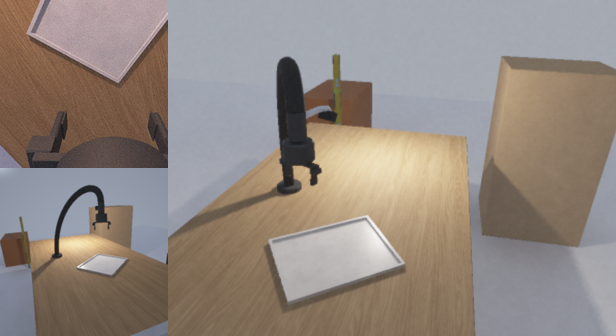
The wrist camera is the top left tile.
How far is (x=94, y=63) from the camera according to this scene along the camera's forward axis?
410 mm

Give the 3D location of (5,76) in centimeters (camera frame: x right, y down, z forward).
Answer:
(-20.8, -2.4, 45.3)

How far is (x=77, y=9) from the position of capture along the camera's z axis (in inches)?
13.53

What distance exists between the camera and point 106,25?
0.357 metres

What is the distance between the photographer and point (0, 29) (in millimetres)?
387

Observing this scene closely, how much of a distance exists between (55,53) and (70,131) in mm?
273

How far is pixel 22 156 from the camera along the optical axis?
0.627 m

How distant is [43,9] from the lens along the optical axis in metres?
0.351

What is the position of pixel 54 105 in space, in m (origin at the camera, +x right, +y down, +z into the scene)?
(-0.085, 0.061, 0.496)

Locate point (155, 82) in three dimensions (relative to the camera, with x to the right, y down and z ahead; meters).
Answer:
(0.200, -0.005, 0.430)

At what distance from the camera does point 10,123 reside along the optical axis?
0.545m

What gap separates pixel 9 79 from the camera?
0.459m

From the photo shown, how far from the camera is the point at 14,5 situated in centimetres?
35.5
